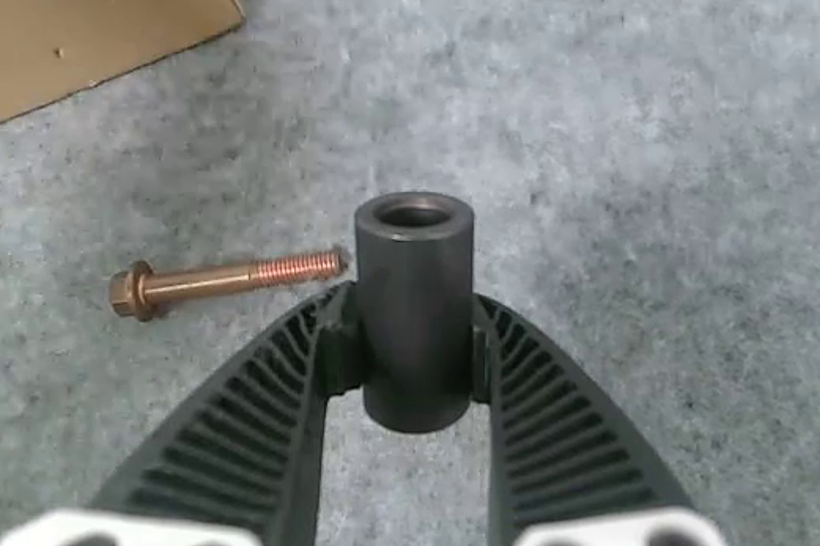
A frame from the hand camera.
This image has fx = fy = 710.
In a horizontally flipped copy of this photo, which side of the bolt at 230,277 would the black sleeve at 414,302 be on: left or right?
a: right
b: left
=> b
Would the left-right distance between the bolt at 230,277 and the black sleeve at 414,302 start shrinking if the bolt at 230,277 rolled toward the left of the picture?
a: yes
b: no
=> b
